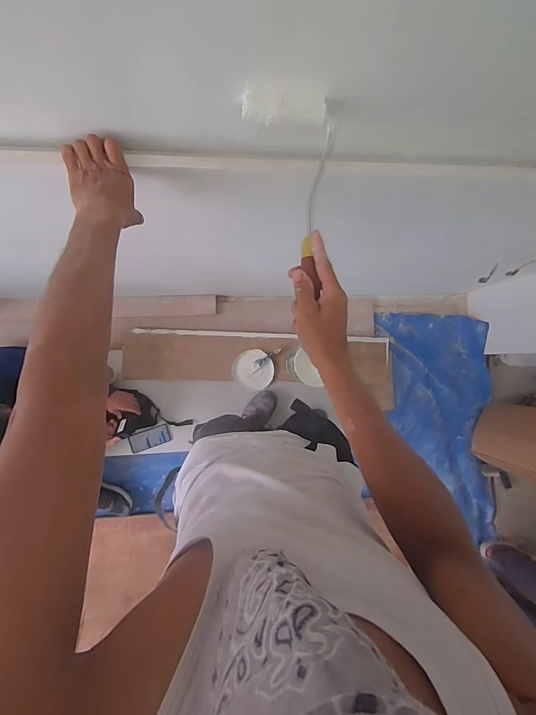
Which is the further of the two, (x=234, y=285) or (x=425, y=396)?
(x=425, y=396)

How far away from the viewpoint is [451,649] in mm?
230

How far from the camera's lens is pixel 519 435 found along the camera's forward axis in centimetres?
161.8

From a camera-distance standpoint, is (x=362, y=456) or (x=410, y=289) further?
(x=410, y=289)

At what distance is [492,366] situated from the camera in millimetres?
1687

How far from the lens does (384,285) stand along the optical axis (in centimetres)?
177.8

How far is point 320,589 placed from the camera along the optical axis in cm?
26.3

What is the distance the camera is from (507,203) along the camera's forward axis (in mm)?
1288

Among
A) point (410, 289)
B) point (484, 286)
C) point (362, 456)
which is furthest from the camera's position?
point (410, 289)

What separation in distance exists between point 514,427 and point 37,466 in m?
1.93

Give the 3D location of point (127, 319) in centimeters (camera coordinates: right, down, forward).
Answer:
(-53.0, -14.4, 133.3)

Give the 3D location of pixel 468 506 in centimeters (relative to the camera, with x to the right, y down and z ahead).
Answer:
(94.8, 70.4, 166.7)

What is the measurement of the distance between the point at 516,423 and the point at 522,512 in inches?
22.83

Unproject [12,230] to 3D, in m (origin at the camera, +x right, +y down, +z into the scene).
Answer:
(-1.033, -0.515, 1.431)

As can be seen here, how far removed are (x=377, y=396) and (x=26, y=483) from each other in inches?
53.81

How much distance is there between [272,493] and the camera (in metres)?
0.42

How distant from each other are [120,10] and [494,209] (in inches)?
53.52

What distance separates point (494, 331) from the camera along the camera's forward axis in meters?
1.63

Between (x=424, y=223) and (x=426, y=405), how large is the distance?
0.82 m

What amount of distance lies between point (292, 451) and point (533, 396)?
5.419 ft

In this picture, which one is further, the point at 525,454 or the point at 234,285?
the point at 525,454

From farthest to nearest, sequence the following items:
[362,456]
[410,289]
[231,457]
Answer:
[410,289] > [231,457] > [362,456]

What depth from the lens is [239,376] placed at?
1.43 m
